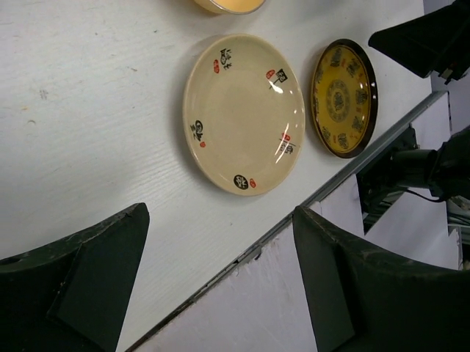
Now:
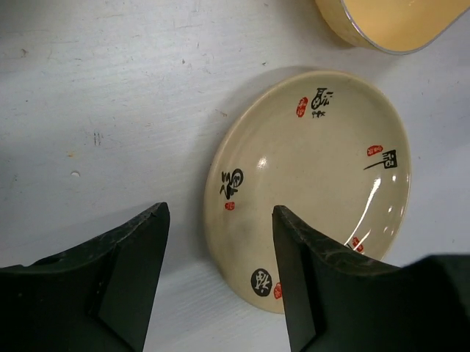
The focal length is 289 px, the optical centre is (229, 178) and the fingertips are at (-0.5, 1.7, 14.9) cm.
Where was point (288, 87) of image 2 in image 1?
[204, 58]
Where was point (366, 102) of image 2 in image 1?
[253, 48]
